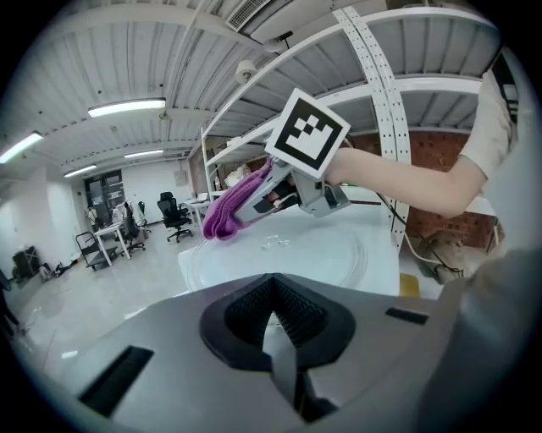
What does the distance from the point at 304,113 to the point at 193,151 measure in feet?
17.164

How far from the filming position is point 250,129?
5.491 ft

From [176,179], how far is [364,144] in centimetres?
625.7

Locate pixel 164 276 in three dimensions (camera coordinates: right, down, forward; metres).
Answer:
(-1.620, 0.964, 1.484)

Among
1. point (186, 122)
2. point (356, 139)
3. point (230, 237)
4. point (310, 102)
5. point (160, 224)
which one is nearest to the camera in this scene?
point (310, 102)

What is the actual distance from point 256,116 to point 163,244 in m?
3.273

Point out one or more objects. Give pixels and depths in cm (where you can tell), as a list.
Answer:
- plate [329,254]
- cloth [227,214]: 19.1 cm

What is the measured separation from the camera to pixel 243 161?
1.959 m

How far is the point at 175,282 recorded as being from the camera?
1.377 meters

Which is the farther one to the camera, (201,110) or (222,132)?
(201,110)

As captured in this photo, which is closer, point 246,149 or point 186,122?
point 246,149

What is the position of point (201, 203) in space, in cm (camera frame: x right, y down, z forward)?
(-173.8, -23.4, 291.5)

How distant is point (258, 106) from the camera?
104.5 centimetres

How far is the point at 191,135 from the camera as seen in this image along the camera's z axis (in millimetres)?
3402

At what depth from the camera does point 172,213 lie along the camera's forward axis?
274.5cm

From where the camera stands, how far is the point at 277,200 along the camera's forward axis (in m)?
0.166

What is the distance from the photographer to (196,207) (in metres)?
2.611

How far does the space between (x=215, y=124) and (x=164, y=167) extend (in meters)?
4.903
